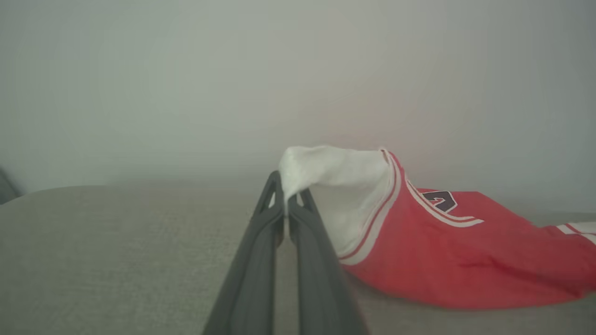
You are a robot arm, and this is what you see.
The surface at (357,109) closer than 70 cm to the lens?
Yes.

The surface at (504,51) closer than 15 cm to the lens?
No.

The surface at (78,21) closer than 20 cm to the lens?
No.

